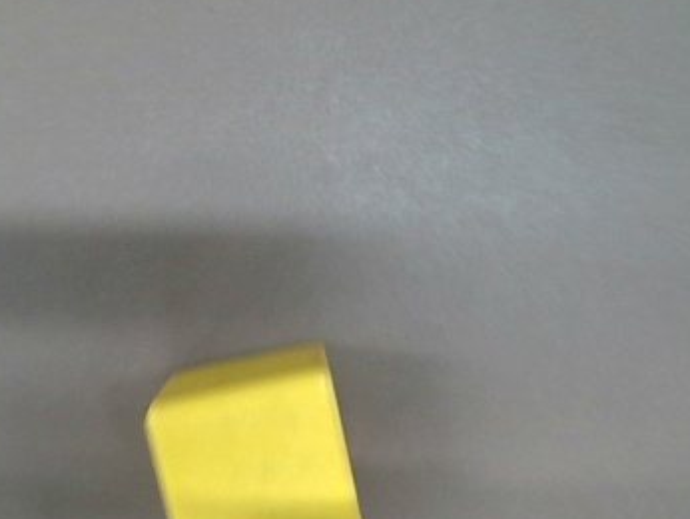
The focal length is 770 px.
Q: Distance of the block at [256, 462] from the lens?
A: ~18.7 cm
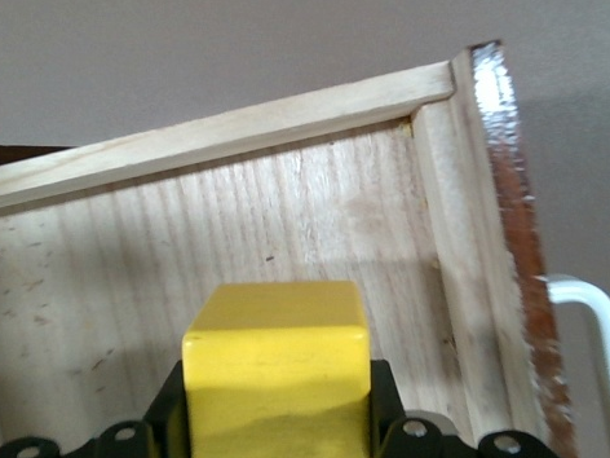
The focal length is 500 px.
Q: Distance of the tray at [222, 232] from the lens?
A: ~20.9 cm
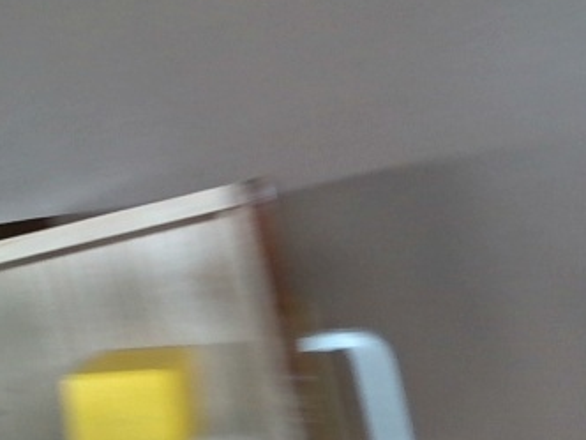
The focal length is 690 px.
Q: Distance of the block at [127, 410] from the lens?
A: ~29.3 cm
